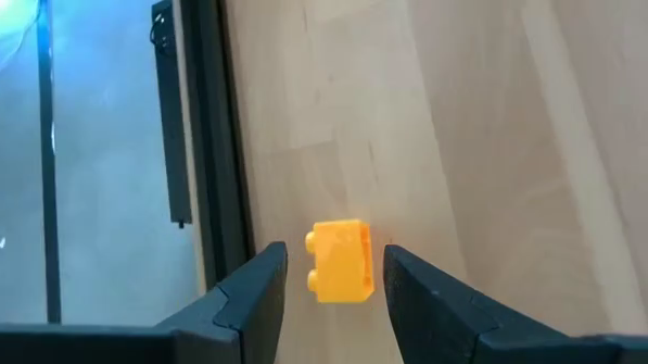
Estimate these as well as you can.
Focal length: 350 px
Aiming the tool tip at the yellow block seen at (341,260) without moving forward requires 0.5 cm right and 1.5 cm down.
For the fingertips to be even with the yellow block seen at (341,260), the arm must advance 2.6 cm.
